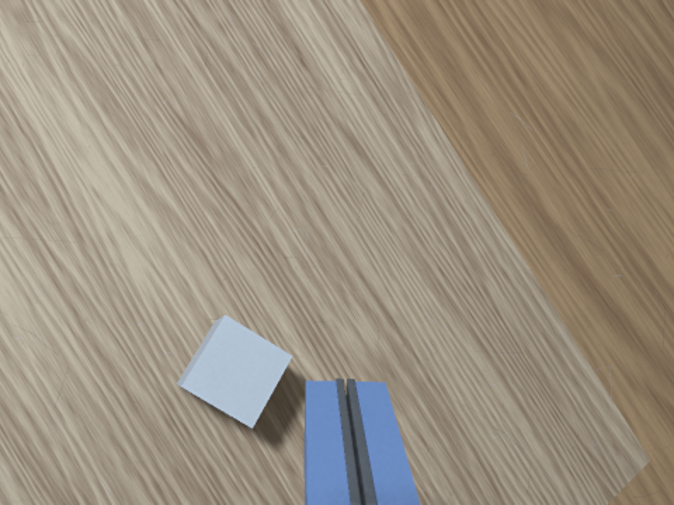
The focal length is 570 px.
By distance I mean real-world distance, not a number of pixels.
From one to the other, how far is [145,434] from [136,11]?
0.189m

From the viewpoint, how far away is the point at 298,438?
24.6cm

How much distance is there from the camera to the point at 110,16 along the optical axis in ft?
0.834

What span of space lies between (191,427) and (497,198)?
190 mm

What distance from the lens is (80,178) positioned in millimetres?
236

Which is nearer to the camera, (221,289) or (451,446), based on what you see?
(221,289)

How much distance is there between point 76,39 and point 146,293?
0.388 ft

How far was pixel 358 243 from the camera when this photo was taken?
27.3 cm

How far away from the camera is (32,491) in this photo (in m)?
0.209

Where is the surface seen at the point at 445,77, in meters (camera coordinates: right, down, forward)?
(0.058, -0.094, 0.308)

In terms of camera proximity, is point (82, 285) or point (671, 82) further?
point (671, 82)

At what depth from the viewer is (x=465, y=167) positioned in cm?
30.1

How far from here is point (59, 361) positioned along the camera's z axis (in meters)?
0.220

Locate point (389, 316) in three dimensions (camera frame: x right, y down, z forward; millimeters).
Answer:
(25, 30, 271)

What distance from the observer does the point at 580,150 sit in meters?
0.329

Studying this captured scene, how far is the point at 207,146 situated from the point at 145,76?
42 millimetres

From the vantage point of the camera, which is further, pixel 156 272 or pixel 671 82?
pixel 671 82
